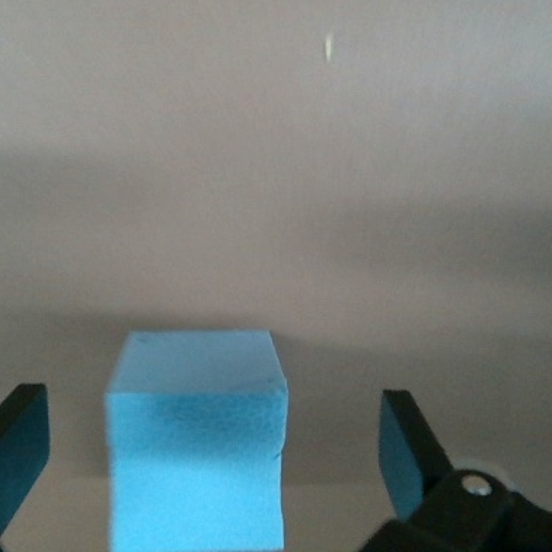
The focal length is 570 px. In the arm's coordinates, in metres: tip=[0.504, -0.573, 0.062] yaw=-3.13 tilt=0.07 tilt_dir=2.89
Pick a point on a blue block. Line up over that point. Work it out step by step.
Blue block: pixel (197, 450)
Going straight down, the gripper lands at: (215, 399)
Gap right in the image ≈ -0.006 m
Gap up in the image ≈ -0.017 m
Image right, in the arm's axes = (cos(yaw), sin(yaw)) = (cos(-3.13), sin(-3.13)) = (-1.000, -0.012)
Image up, in the arm's axes = (-sin(yaw), cos(yaw)) = (0.012, -1.000)
Move = gap right × image right + gap up × image up = -0.006 × (-1.000, -0.012) + (-0.017) × (0.012, -1.000) = (0.006, 0.017) m
Target = tip + move = (0.504, -0.573) + (0.006, 0.017) = (0.510, -0.556) m
Length of the move = √(0.006² + 0.017²) = 0.018 m
Lined up to begin with (within 0.02 m)? 0.018 < 0.02, so yes
